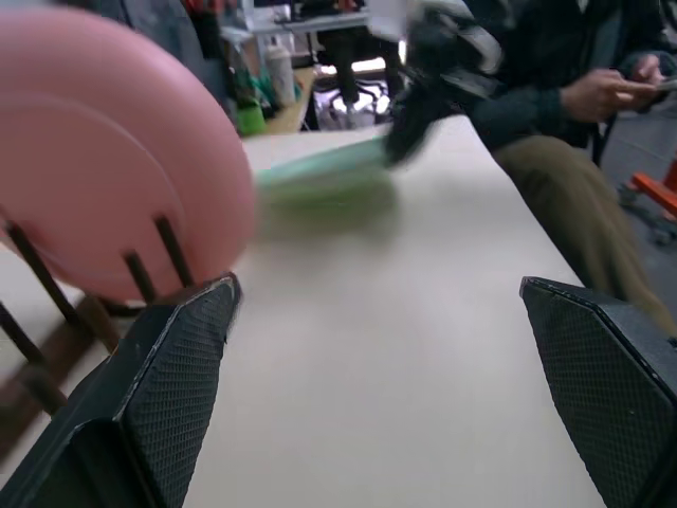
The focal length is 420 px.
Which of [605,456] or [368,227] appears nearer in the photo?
[605,456]

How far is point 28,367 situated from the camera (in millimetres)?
270

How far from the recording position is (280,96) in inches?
46.75

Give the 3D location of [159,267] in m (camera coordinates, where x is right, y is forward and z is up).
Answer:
(-0.119, 0.280, -0.007)

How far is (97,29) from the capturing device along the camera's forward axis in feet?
0.660

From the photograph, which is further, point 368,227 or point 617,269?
point 617,269

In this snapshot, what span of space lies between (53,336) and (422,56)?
333 mm

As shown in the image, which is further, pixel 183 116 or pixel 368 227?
pixel 368 227

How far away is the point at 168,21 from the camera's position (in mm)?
842

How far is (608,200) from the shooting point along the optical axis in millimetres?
747

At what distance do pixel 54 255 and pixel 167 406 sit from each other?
274 mm

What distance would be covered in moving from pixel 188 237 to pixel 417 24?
0.223m

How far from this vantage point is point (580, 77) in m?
0.837

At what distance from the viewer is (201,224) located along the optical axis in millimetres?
254

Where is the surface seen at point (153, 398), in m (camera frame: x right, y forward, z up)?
(-0.027, 0.062, -0.021)

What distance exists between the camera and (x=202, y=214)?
0.250 metres

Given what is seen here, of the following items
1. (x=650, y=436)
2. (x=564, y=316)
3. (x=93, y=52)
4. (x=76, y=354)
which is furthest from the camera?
(x=76, y=354)

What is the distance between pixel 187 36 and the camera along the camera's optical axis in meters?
0.920

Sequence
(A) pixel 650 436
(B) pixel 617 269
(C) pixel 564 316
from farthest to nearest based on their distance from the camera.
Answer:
(B) pixel 617 269 → (C) pixel 564 316 → (A) pixel 650 436

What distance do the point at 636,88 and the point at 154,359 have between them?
936 mm

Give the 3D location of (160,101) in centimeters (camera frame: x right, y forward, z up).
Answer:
(-9.1, 21.3, 8.0)

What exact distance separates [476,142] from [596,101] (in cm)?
39.5

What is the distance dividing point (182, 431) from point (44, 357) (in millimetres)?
266
